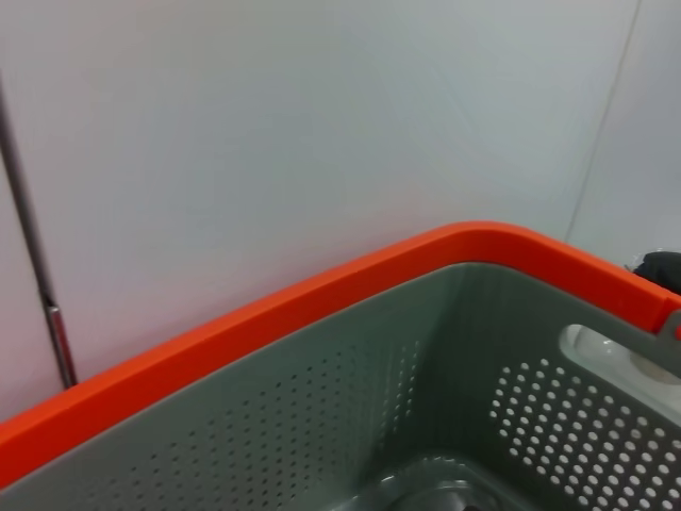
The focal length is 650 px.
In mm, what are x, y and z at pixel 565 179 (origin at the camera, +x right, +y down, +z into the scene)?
(171, -59, 480)

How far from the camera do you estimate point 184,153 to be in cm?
26.8

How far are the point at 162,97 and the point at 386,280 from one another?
156mm

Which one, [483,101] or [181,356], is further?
[483,101]

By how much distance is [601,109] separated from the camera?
0.46 meters

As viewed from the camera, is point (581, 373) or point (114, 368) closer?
point (114, 368)

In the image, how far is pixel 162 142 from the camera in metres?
0.26

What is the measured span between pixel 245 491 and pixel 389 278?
0.14 meters

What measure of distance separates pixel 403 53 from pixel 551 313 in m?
0.17

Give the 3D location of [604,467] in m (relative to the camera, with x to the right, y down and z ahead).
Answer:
(0.160, 0.123, 0.386)

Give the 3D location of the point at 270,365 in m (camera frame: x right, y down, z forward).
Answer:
(-0.031, 0.053, 0.323)

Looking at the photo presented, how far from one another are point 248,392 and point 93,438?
3.01 inches

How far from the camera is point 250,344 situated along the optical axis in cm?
30.7

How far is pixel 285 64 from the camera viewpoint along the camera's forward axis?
0.28m

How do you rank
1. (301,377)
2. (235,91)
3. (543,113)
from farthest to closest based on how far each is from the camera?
(543,113), (301,377), (235,91)

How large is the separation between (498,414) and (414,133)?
0.20 meters

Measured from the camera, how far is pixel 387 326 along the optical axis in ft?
1.22

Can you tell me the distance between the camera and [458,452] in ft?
1.54

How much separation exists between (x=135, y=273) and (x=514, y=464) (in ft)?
0.94

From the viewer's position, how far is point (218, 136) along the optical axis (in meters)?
0.27

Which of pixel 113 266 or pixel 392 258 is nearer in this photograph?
pixel 113 266

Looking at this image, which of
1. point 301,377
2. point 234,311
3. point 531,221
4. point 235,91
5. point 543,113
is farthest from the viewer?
point 531,221

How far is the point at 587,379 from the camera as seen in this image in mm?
374
